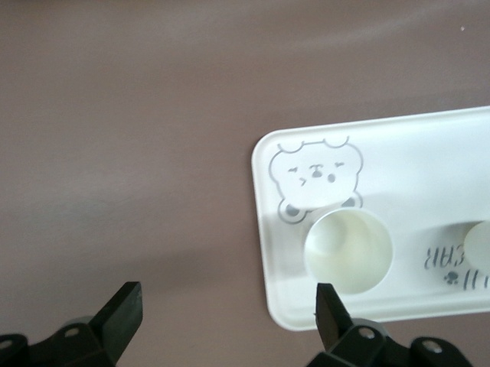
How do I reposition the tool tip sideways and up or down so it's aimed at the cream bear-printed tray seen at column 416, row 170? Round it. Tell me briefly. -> The offset is 20 cm to the right and 7 cm up.
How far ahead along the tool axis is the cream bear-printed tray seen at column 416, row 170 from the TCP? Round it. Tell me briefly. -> Around 17 cm forward.
